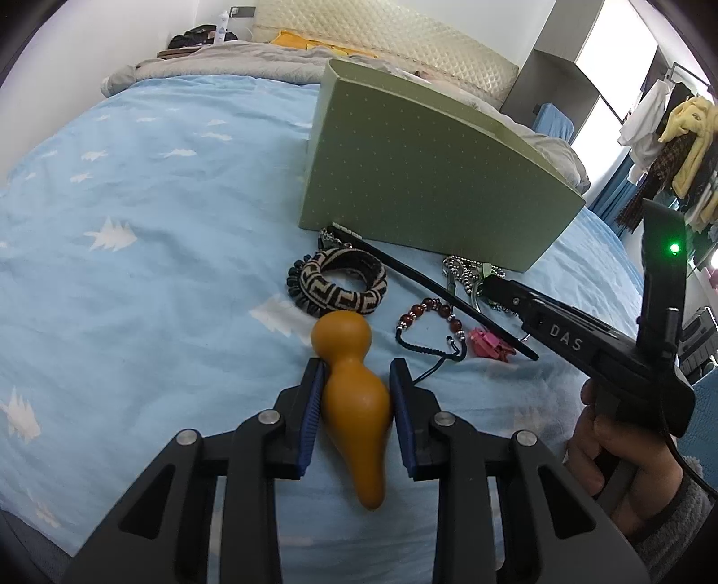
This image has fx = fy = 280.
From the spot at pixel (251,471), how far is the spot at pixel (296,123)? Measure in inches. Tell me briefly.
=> 15.2 inches
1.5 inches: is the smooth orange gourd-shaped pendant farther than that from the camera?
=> Yes.
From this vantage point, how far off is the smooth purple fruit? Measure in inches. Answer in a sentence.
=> I can't tell, because I don't see any smooth purple fruit.
